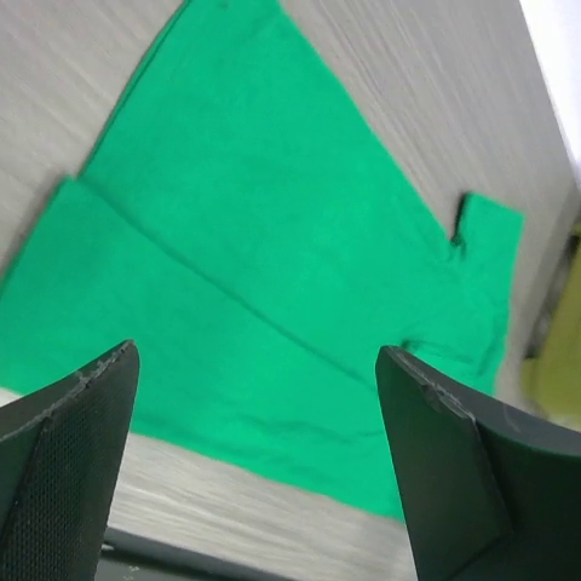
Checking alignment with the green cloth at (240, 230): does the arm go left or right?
left

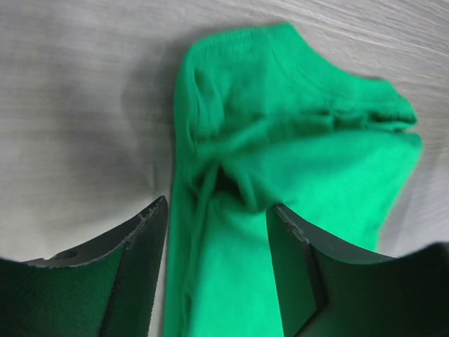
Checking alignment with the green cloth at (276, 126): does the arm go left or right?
right

